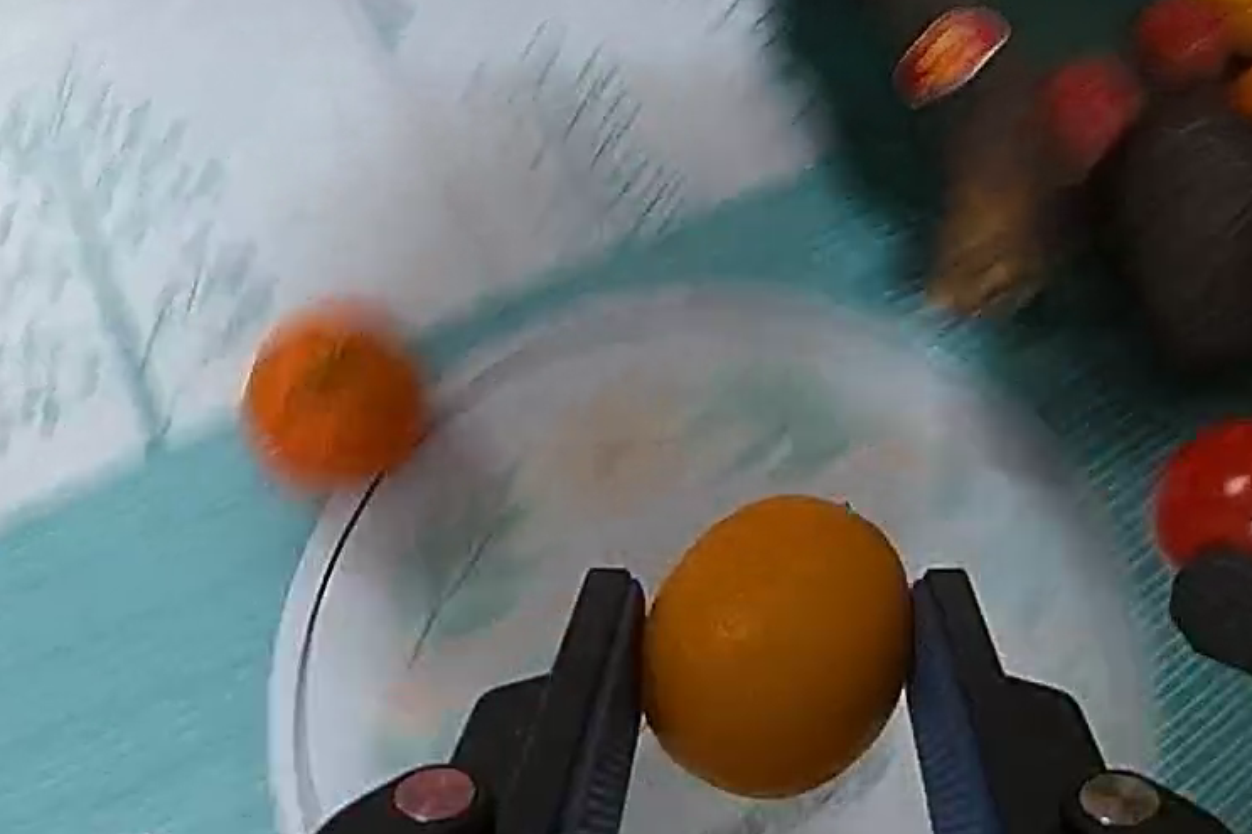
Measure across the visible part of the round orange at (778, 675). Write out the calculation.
True size ≈ 3.5 cm
Endpoints: (778, 494), (778, 799)
Apparent size = 799 − 494 = 305 px
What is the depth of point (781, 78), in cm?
28.4
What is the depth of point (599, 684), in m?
0.096
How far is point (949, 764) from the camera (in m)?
0.094
